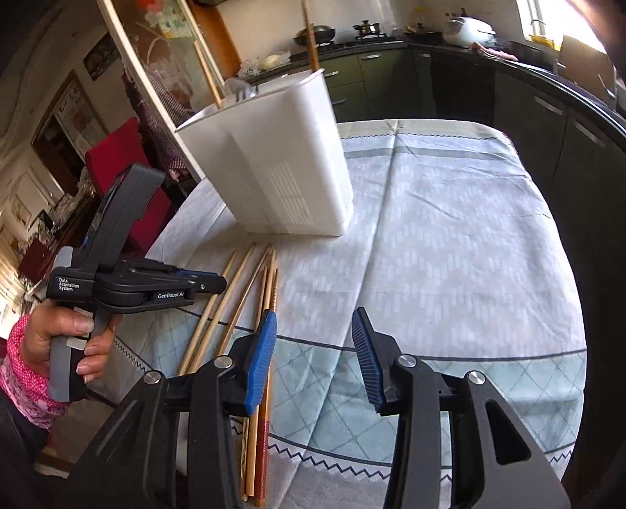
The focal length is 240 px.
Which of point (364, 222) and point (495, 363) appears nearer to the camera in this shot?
point (495, 363)

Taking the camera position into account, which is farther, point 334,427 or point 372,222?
point 372,222

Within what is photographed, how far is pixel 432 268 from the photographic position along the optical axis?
7.61 inches

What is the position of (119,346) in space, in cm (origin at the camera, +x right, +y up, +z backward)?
(-27.6, -12.7, -25.0)

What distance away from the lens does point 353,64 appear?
1.208 m

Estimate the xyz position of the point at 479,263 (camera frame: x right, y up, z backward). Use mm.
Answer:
(153, -5, -179)

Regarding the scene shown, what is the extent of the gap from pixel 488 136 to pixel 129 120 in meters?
1.323

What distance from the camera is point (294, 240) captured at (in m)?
0.265

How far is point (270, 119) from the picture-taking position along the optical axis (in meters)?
0.151

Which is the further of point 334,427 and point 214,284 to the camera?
point 214,284

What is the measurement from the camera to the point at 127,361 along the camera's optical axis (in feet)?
0.752

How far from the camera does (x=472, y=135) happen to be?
0.981 ft

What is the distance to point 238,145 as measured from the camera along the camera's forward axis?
179mm

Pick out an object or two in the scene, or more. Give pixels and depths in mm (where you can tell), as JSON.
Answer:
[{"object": "spoon", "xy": [238, 88], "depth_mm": 175}, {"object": "holder", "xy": [274, 164], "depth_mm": 189}, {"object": "pink sleeve", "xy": [23, 376]}, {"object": "pale checked tablecloth", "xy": [450, 235], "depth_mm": 208}]

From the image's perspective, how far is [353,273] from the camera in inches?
8.54

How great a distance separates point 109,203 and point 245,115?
0.383 feet

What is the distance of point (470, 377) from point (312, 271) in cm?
18.0

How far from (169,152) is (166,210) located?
0.328 meters
